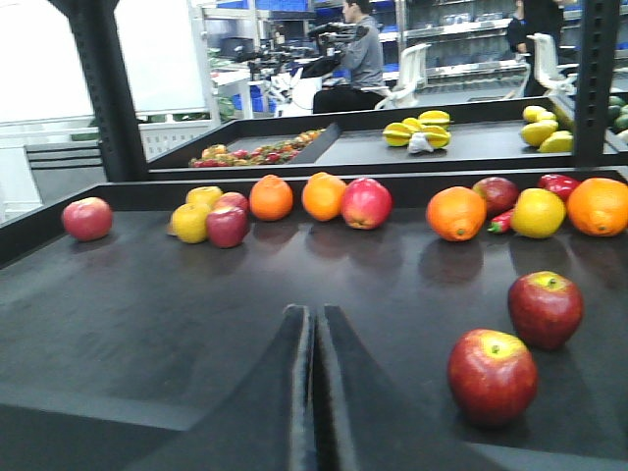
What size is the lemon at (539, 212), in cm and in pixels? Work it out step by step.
Real size ≈ 7.9 cm
Edges: (531, 238), (546, 190)
Size in pixels = √((546 − 531)² + (238 − 190)²) = 50 px
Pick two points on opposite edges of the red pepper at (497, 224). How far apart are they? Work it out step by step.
Real size ≈ 4.3 cm
Edges: (487, 230), (510, 219)
Size in pixels = √((510 − 487)² + (230 − 219)²) = 25 px
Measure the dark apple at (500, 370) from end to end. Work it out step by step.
Real size ≈ 7.5 cm
Edges: (452, 395), (531, 355)
Size in pixels = √((531 − 452)² + (395 − 355)²) = 89 px
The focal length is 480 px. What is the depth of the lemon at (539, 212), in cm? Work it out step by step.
Depth = focal length × real size ÷ size in pixels = 480 × 7.9 ÷ 50 = 75.8 cm
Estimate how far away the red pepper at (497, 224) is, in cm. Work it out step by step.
Depth = focal length × real size ÷ size in pixels = 480 × 4.3 ÷ 25 = 82.6 cm
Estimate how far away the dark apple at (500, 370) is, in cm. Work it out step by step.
Depth = focal length × real size ÷ size in pixels = 480 × 7.5 ÷ 89 = 40.4 cm
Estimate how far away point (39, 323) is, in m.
0.698
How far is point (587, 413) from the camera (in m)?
0.442
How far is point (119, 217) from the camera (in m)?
1.147
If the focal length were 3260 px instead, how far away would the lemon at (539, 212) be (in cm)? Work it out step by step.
Depth = focal length × real size ÷ size in pixels = 3260 × 7.9 ÷ 50 = 515.1 cm
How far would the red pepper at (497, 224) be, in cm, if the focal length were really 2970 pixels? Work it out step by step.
Depth = focal length × real size ÷ size in pixels = 2970 × 4.3 ÷ 25 = 510.8 cm
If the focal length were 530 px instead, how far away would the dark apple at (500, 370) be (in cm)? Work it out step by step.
Depth = focal length × real size ÷ size in pixels = 530 × 7.5 ÷ 89 = 44.7 cm
